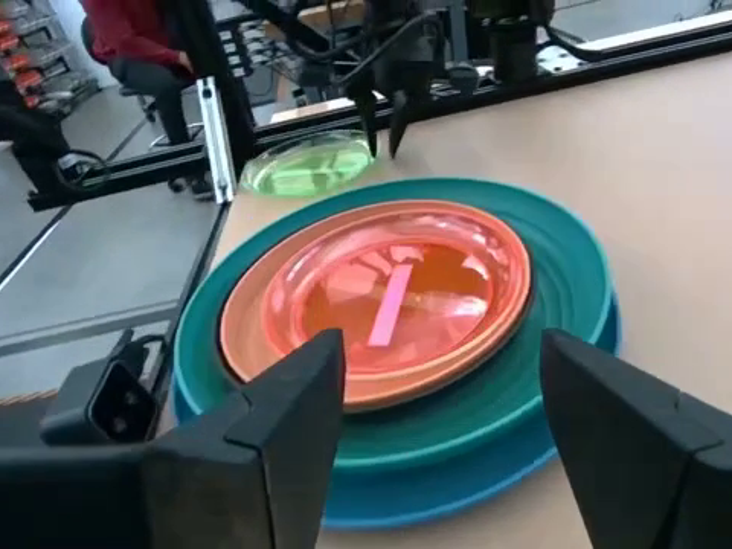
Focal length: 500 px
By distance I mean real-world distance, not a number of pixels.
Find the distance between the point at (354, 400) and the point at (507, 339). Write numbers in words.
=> eight centimetres
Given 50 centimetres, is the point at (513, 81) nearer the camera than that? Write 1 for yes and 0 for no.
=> 0
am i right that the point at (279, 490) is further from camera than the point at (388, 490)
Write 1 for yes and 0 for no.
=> 0
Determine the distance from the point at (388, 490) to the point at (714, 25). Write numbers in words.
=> seventy-six centimetres
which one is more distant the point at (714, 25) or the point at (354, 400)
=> the point at (714, 25)
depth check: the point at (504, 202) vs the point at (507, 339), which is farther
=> the point at (504, 202)
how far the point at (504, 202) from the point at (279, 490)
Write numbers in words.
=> thirty-one centimetres
